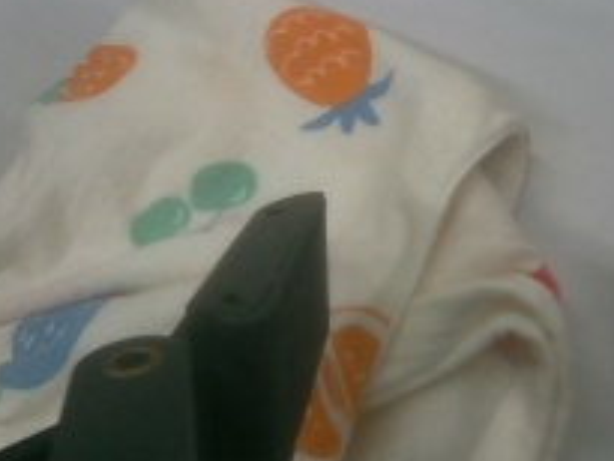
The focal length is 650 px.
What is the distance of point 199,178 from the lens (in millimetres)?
154

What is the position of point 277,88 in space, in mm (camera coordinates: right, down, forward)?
(-7, -34, 156)

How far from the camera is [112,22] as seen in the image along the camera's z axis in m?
0.21

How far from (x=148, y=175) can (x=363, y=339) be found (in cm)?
7.8

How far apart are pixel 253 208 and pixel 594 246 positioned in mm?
71

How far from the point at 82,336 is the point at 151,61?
84 millimetres

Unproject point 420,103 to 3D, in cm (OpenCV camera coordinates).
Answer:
(2.3, -2.5, 12.6)

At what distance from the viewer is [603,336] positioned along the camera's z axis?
0.11 meters

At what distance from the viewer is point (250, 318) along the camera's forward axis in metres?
0.07

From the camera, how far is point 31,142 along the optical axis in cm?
18.2

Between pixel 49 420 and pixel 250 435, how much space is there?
2.33 inches

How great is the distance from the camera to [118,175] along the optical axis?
0.538ft

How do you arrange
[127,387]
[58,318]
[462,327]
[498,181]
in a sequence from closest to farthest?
1. [127,387]
2. [462,327]
3. [498,181]
4. [58,318]

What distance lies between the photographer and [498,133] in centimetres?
11.7

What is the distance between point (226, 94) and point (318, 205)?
76 millimetres

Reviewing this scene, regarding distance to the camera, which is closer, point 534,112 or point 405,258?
point 405,258

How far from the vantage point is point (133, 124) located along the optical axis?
0.17 meters

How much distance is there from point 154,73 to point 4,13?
9.2 cm

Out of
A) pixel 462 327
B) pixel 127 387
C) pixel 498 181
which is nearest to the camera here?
pixel 127 387

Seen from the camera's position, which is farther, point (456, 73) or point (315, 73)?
point (315, 73)

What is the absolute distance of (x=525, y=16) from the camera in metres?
0.14

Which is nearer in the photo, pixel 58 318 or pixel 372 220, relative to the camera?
pixel 372 220

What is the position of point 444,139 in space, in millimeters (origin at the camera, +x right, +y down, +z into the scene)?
(25, -17, 117)
